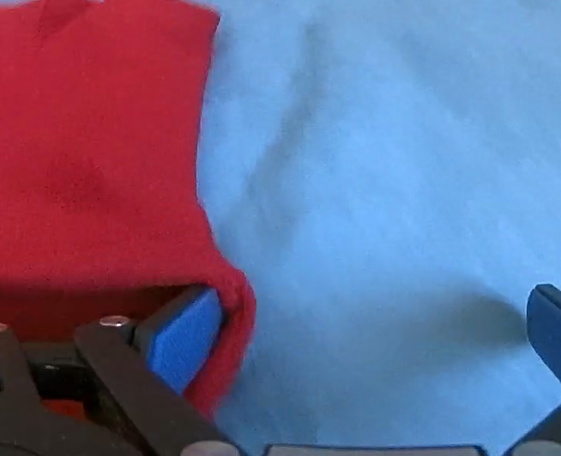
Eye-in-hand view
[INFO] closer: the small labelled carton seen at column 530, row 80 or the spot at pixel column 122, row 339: no small labelled carton visible
[INFO] deeper object, the spot at pixel column 330, row 43 vs the spot at pixel column 354, row 197: the spot at pixel column 330, row 43
[INFO] sheet in view: yes
[INFO] distance from camera to the spot at pixel column 354, row 316: 163 millimetres
